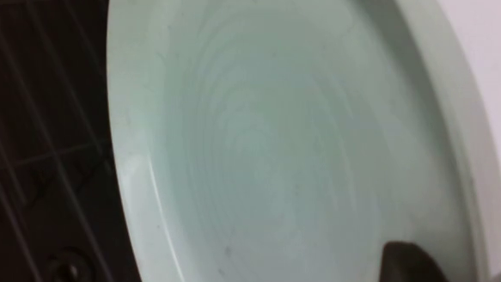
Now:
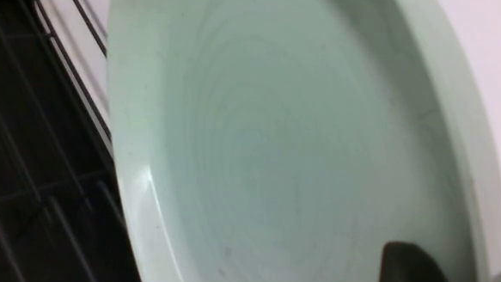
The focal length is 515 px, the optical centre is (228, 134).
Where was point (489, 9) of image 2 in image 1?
out of view
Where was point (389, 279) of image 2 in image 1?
on the gripper
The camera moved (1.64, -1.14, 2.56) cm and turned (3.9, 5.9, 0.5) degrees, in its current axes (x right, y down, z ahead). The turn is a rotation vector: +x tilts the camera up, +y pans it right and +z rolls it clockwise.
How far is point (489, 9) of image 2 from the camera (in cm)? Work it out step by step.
In image 1: out of view, so can't triangulate
Depth by eye ~ 24.8 cm
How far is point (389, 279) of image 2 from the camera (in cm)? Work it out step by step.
In image 1: it moves with the camera, so can't triangulate
Depth by eye ~ 10.7 cm
